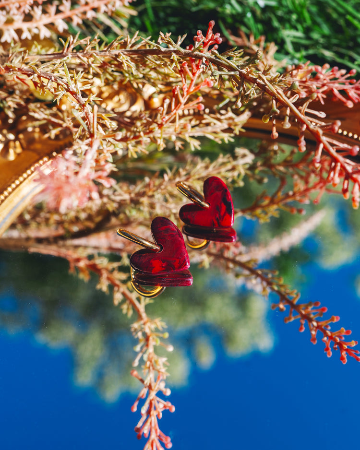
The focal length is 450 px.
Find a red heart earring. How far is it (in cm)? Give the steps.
Pixel: (159, 259)
Edge pixels: (156, 295), (161, 217)
Apparent size = sqrt((161 - 156)^2 + (295 - 217)^2) = 78 px
Actual size ≈ 2.3 cm
Depth = focal length * actual size / apparent size = 450 * 2.3 / 78 = 13.3 cm
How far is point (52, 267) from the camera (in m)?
0.17
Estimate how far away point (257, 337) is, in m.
0.16
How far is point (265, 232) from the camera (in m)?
0.18
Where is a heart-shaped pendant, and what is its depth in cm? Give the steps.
Pixel: (209, 212)
Edge pixels: (205, 180), (215, 240)
Apparent size = sqrt((215 - 205)^2 + (240 - 180)^2) = 61 px
Actual size ≈ 1.9 cm
Depth = focal length * actual size / apparent size = 450 * 1.9 / 61 = 14.0 cm
